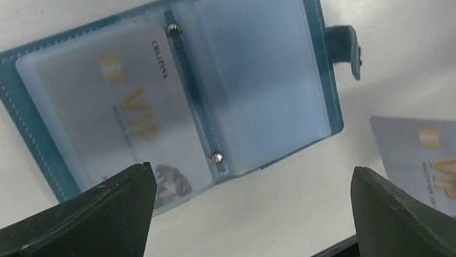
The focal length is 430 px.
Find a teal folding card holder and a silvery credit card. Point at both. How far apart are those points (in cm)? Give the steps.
Teal folding card holder: pixel (183, 85), depth ≈ 20.8 cm
Silvery credit card: pixel (439, 152), depth ≈ 20.4 cm
Difference in the image plane ≈ 12.6 cm
Depth difference = 20.8 − 20.4 = 0.4 cm
Distance = √(difference in the image plane² + depth difference²) = √(12.6² + 0.4²) = 12.6 cm
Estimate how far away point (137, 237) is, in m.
0.13
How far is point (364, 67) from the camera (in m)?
0.26
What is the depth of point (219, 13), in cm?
20.4
